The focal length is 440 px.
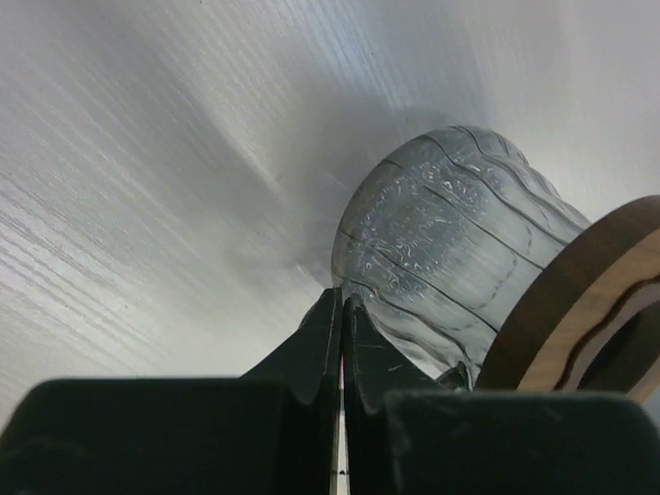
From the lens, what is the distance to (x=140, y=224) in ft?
0.503

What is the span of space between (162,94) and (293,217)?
67 mm

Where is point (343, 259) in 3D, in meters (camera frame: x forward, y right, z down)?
(0.184, 0.006, 0.005)

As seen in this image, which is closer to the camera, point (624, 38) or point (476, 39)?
point (476, 39)

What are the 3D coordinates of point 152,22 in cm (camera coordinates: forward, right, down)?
(12.8, -5.2, -6.6)

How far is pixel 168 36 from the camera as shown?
0.131 metres

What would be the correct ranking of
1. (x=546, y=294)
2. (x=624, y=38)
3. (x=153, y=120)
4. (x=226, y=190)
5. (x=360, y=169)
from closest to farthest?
(x=546, y=294) < (x=153, y=120) < (x=226, y=190) < (x=360, y=169) < (x=624, y=38)

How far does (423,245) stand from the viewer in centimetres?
17.0

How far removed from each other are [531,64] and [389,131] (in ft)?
0.258

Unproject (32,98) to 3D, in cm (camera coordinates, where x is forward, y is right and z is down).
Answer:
(12.4, -8.4, -4.2)

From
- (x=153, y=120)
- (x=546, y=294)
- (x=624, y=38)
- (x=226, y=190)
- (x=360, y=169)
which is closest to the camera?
(x=546, y=294)

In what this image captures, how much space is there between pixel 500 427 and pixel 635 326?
14.5 centimetres

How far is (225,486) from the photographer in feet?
0.096

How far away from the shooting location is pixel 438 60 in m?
0.175

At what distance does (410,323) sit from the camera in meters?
0.165

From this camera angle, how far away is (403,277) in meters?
0.169

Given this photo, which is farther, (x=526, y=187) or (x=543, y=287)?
(x=526, y=187)

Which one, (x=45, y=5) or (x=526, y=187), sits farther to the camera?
(x=526, y=187)

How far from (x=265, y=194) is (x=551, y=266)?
0.343ft

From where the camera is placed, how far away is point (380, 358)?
3.50 inches

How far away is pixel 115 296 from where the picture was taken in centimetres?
16.1

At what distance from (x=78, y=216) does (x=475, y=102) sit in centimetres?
16.5

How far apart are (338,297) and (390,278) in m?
0.038
